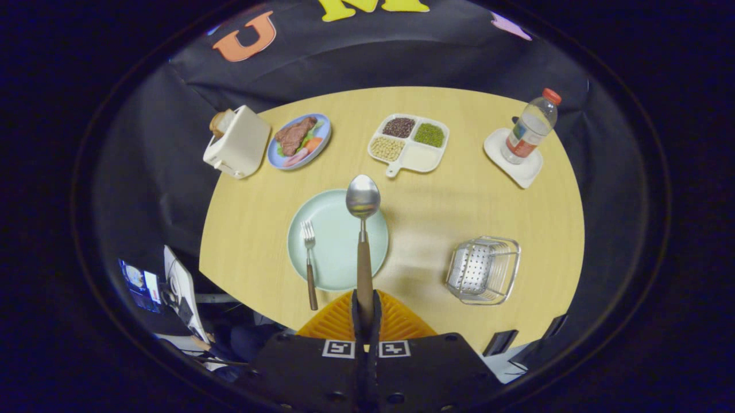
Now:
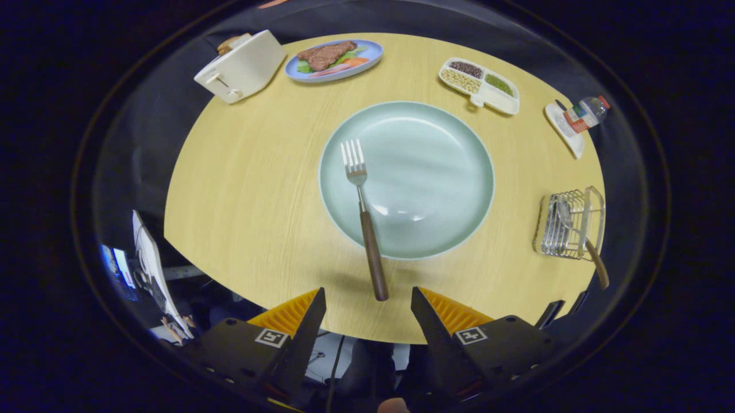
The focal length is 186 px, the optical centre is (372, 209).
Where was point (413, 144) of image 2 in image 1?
[341, 220]
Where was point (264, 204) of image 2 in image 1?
[266, 256]
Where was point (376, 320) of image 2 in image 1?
hidden
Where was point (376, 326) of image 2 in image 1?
hidden
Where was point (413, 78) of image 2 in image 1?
[352, 154]
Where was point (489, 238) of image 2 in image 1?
[397, 281]
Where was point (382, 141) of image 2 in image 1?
[322, 220]
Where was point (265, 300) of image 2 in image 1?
[267, 312]
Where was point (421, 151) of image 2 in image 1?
[345, 224]
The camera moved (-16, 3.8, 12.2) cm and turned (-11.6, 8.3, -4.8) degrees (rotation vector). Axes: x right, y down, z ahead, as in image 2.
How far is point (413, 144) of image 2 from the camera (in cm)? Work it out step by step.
Match in image 1: (341, 220)
Lens distortion: too large to triangulate
Depth by eye ≈ 21.4 cm
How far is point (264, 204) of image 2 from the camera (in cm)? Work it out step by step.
Match in image 1: (266, 256)
Lens distortion: too large to triangulate
Depth by eye ≈ 22.4 cm
